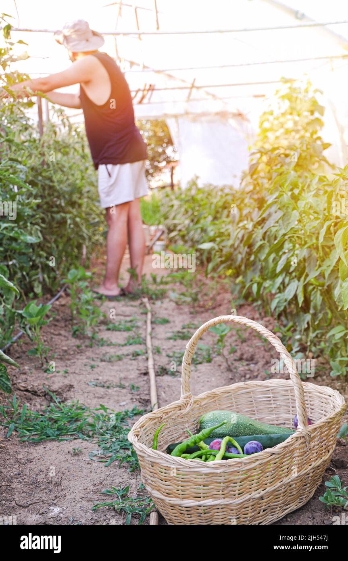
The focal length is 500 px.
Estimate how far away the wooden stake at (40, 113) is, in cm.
370.5
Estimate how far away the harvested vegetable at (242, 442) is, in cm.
151.4
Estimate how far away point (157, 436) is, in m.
1.462
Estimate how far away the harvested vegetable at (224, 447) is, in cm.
139.6
